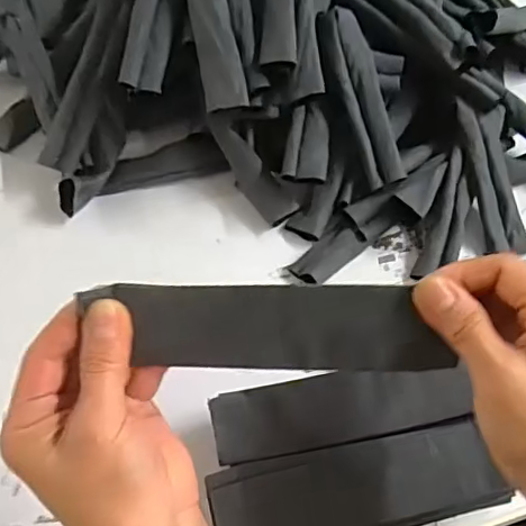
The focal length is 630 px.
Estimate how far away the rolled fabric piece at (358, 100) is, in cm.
54.7
